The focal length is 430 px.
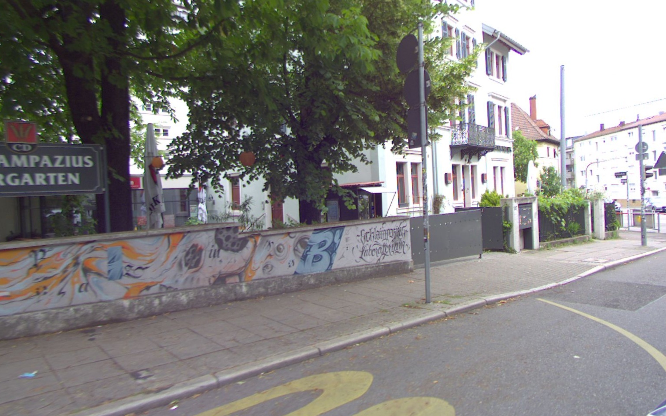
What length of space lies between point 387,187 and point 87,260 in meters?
11.6

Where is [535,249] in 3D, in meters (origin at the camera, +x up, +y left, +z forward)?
(-1.22, -6.19, 13.56)

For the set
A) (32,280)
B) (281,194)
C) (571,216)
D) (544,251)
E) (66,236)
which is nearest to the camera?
(32,280)

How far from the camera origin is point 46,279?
16.6ft

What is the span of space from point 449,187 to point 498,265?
985 centimetres

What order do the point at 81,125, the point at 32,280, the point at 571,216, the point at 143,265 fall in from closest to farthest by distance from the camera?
the point at 32,280 < the point at 143,265 < the point at 81,125 < the point at 571,216

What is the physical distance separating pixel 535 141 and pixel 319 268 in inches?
1910

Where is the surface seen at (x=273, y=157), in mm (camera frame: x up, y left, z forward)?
(1153, 1402, 10121)

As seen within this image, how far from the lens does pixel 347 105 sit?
7.93 metres

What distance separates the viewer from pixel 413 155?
1805 cm

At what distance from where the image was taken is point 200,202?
19.9 metres

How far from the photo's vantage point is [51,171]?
17.7 feet

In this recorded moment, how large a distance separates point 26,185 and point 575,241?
16.7 meters

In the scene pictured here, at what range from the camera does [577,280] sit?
9364 mm

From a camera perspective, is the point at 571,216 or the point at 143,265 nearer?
the point at 143,265

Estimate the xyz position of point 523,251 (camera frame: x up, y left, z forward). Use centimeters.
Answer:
(-124, -567, 1316)

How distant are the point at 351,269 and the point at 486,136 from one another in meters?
15.5

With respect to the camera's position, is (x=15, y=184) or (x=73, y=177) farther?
(x=73, y=177)

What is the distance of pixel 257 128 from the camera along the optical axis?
11.7 meters

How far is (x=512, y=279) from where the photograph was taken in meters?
9.05

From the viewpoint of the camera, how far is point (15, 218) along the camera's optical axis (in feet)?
63.0

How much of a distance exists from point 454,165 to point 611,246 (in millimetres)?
8099

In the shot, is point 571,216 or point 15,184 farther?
point 571,216
